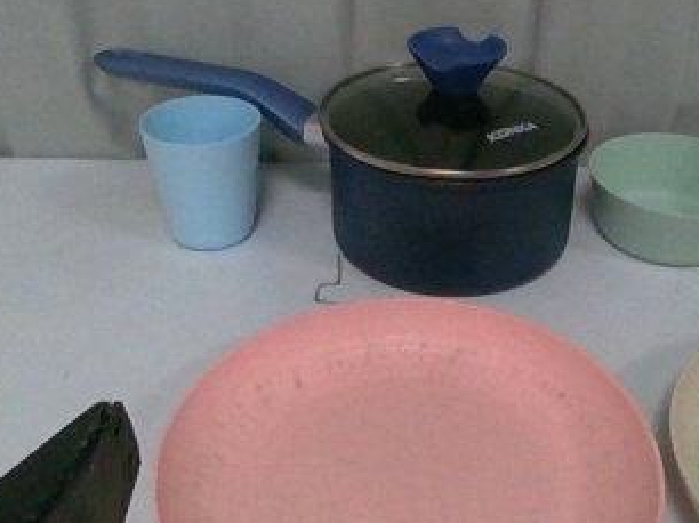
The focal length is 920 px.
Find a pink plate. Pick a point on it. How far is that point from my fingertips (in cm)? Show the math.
Where the fingertips would meet: at (483, 411), depth ~ 10.2 cm
Pink plate: at (412, 485), depth ~ 43.4 cm
Ahead = object depth - fingertip depth = 43.4 - 10.2 = 33.2 cm
Right of the fingertips ~ -0.5 cm
Down from the fingertips ~ 10.5 cm
Total distance = sqrt(ahead**2 + right**2 + down**2) = sqrt(33.2**2 + (-0.5)**2 + 10.5**2) = 34.8 cm
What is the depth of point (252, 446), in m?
0.451
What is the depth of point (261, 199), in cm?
66.7
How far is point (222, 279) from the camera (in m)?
0.580
